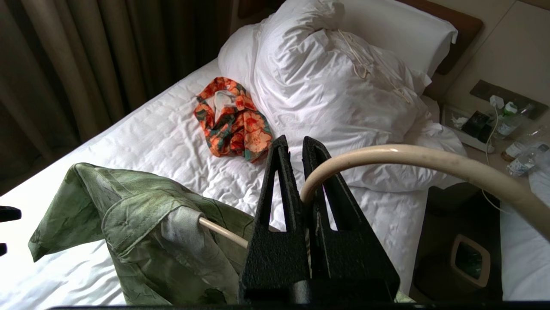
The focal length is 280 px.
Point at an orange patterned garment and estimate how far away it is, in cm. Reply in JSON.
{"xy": [232, 118], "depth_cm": 102.4}
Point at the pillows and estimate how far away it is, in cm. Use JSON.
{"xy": [395, 32], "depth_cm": 122.3}
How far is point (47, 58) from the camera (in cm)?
144.3
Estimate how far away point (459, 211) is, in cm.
166.6
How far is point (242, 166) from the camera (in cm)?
103.7
